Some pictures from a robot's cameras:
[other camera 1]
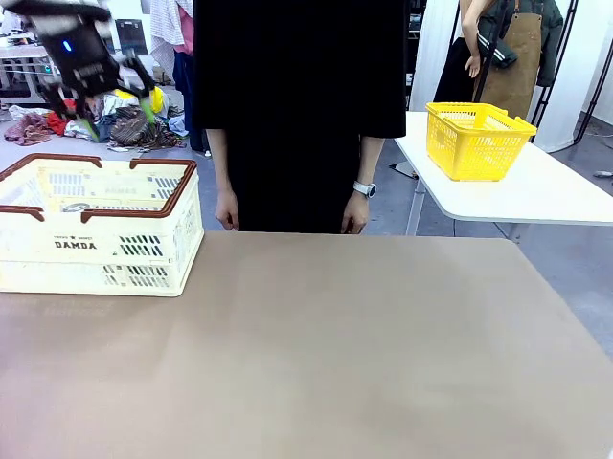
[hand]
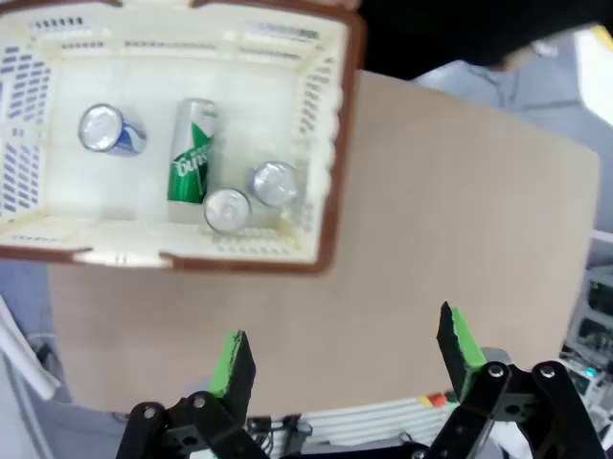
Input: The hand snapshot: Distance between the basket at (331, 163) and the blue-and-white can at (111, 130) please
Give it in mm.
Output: About 225 mm.
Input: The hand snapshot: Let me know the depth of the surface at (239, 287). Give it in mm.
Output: Approximately 509 mm.
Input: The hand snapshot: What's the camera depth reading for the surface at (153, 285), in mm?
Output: Approximately 475 mm.
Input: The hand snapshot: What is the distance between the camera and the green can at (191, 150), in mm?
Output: 398 mm from the camera.
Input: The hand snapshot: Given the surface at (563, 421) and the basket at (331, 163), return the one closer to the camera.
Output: It looks like the surface at (563, 421) is nearer.
